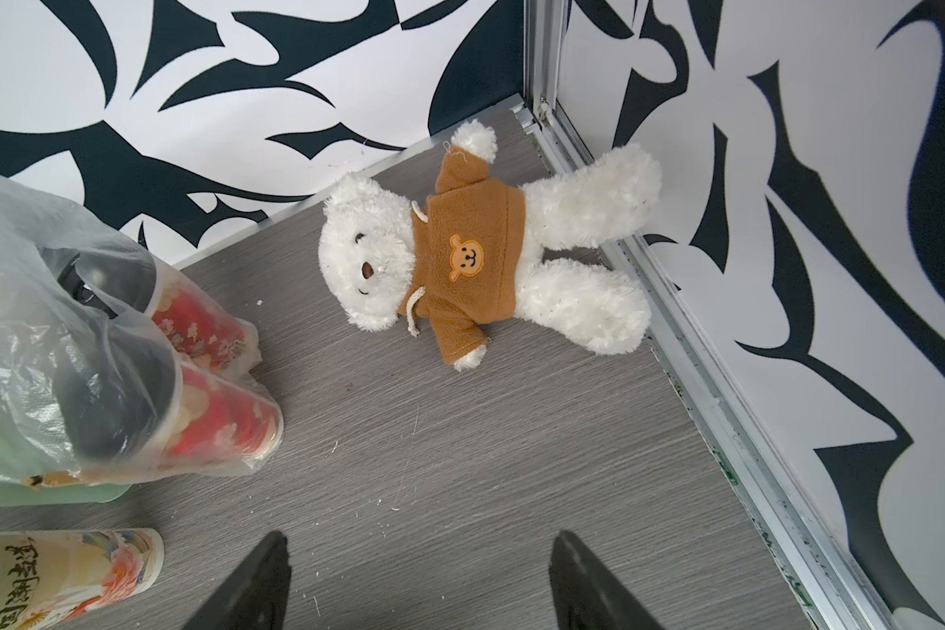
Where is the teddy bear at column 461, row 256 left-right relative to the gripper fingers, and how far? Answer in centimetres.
right by 3.0 cm
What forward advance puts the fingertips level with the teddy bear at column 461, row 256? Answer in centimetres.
28.2 cm
